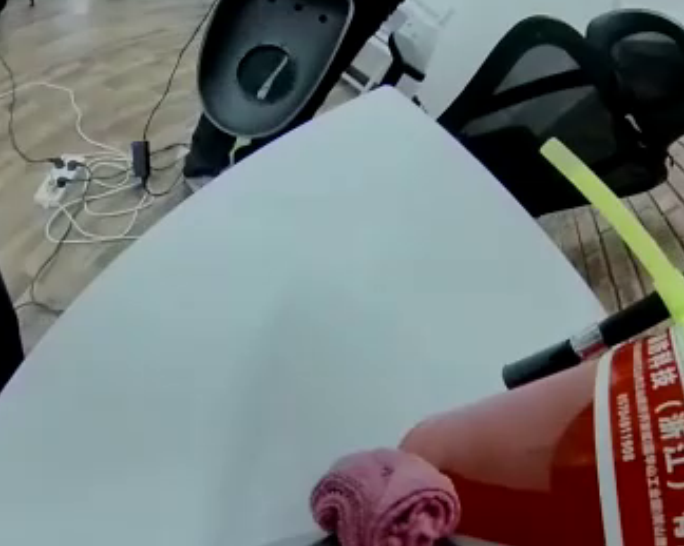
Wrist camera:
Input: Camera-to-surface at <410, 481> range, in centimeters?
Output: 6.4 cm
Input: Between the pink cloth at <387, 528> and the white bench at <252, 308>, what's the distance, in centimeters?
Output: 13.4 cm
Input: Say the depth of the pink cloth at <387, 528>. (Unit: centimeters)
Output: 5.6 cm
